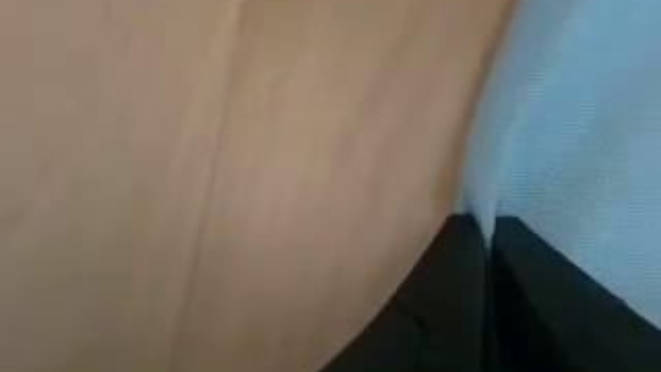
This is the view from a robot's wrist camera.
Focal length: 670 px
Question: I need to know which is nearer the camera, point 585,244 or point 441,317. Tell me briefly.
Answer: Point 441,317.

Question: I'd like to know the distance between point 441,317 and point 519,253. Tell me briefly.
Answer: Around 2.3 cm.

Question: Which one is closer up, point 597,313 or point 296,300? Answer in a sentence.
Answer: It looks like point 597,313 is nearer.

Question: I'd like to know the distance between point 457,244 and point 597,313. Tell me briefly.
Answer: 2.6 cm or so.

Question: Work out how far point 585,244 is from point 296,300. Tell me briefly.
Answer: Looks like 4.8 cm.

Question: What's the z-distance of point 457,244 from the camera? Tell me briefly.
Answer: Maybe 9.4 cm.

